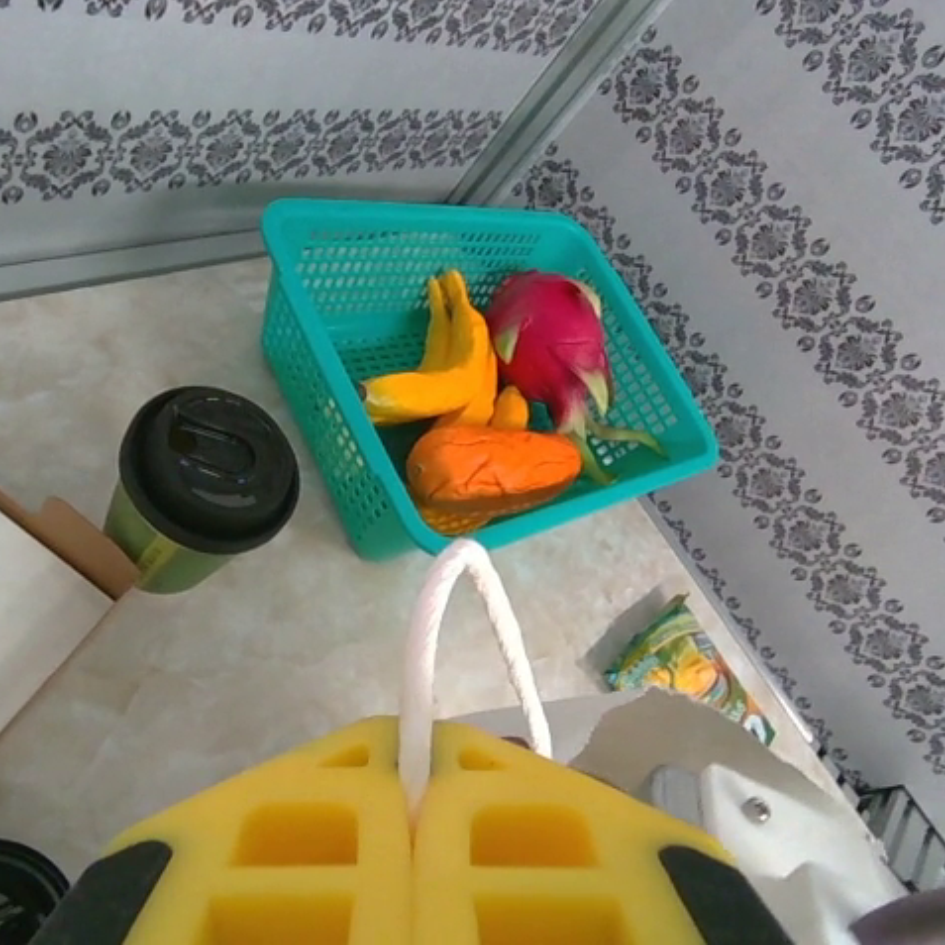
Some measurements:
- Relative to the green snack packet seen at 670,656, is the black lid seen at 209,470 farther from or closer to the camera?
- closer
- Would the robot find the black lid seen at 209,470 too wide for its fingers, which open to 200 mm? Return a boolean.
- false
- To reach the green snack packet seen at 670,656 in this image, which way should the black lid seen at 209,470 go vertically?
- down
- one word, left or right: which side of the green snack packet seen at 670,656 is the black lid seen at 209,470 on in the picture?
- left
